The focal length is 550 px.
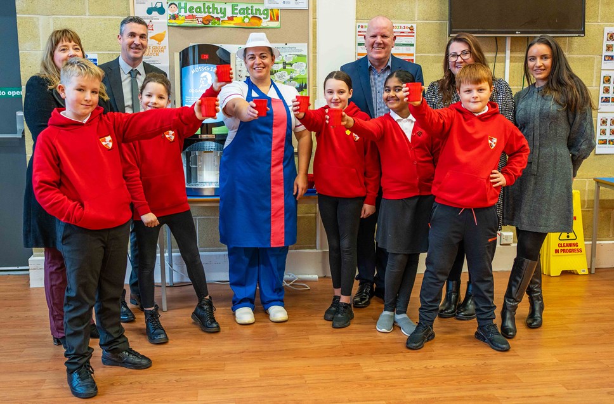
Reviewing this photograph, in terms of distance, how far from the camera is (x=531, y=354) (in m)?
2.59

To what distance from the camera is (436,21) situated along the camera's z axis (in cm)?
387

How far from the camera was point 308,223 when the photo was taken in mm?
4027

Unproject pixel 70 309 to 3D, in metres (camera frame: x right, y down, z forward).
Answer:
(-0.95, 0.43, 2.20)

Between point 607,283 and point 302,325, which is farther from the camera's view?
point 607,283

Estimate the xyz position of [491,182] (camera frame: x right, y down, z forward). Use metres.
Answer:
(0.85, -0.09, 2.52)

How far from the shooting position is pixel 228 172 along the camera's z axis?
2.94 metres

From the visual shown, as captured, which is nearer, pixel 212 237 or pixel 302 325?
pixel 302 325

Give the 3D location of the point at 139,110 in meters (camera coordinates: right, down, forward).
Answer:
(-0.93, -0.51, 3.04)

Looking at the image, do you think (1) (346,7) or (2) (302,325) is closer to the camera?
(2) (302,325)

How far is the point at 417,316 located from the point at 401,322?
251 millimetres

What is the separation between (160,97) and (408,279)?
5.10 ft

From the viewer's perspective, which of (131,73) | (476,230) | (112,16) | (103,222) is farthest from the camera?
(112,16)

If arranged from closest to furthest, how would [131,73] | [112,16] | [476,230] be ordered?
[476,230], [131,73], [112,16]

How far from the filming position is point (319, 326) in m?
2.96

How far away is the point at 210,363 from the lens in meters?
2.51

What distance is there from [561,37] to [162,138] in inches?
117

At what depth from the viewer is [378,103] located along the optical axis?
321 centimetres

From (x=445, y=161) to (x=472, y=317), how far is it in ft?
3.28

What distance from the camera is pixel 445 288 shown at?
3.35 m

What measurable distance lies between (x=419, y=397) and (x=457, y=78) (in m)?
1.41

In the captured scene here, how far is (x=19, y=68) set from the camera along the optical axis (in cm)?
388

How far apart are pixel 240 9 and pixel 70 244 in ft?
7.10
